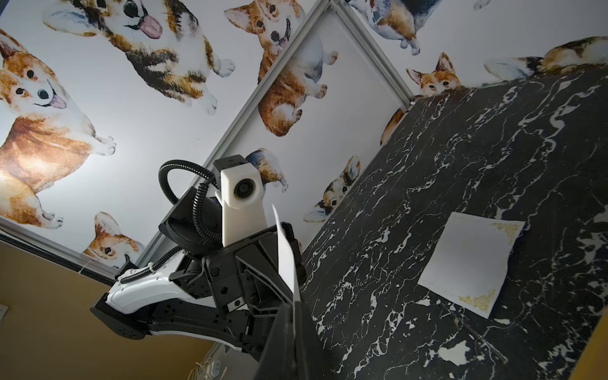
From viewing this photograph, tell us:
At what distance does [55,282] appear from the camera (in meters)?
0.68

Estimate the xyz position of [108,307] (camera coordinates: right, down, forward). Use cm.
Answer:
(-32.6, 18.7, 37.1)

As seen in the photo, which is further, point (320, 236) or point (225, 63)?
point (320, 236)

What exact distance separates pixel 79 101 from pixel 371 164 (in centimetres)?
84.7

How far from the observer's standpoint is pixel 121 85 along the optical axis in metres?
0.57

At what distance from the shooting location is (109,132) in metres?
0.59

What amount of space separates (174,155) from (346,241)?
560 mm

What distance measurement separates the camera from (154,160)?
630 mm

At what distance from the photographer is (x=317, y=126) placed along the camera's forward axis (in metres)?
0.72

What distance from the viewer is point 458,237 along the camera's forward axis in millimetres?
368

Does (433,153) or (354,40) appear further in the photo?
(354,40)

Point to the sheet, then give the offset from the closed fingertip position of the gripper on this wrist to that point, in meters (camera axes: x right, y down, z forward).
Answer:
[286,262], offset (-0.008, 0.003, 0.078)

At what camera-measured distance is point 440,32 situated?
507 millimetres

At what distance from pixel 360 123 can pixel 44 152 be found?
923 mm

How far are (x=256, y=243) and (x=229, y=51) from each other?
60.8cm

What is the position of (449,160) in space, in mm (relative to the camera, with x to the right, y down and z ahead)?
(348, -69, 477)

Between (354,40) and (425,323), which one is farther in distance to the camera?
(354,40)

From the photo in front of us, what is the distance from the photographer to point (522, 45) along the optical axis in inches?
16.52
